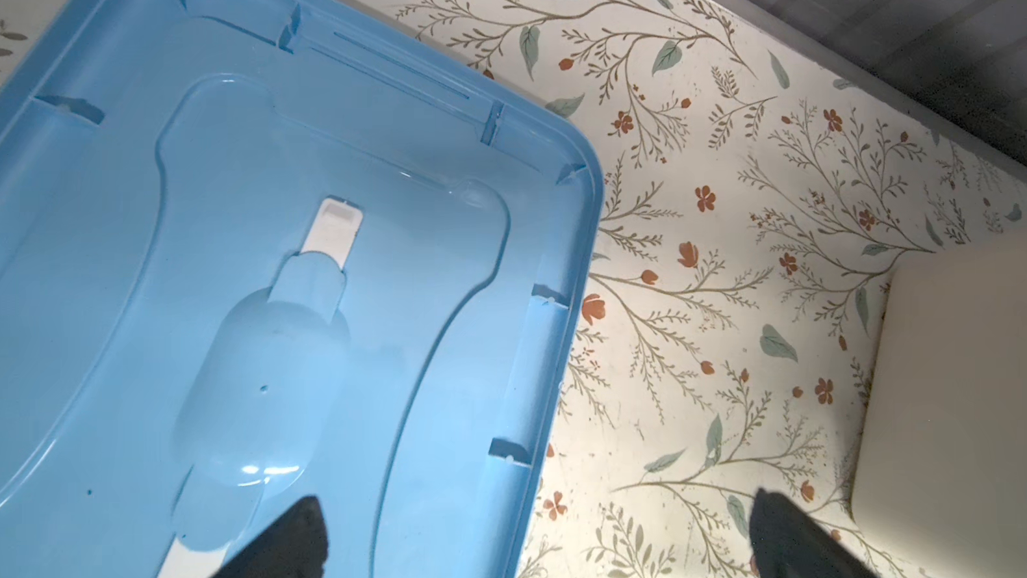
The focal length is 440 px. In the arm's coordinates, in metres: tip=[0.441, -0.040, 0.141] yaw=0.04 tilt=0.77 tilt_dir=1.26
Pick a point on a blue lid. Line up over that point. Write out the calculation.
Blue lid: pixel (164, 373)
Going straight down, the gripper lands at: (455, 450)
Error right in the picture ≈ -0.118 m
Error up in the picture ≈ 0.033 m
Picture right, in the arm's axes = (cos(yaw), sin(yaw)) = (cos(0.04), sin(0.04)) = (0.999, 0.040)
Picture up, in the arm's axes = (-sin(yaw), cos(yaw)) = (-0.040, 0.999)
Move = error right × picture right + error up × picture up = -0.118 × (0.999, 0.040) + 0.033 × (-0.040, 0.999) = (-0.119, 0.028) m
New position = tip + move = (0.441, -0.040) + (-0.119, 0.028) = (0.322, -0.012) m
Length of the move = √((-0.119)² + 0.028²) = 0.122 m
Lined up already (within 0.02 m)? 0.122 ≥ 0.02, so no
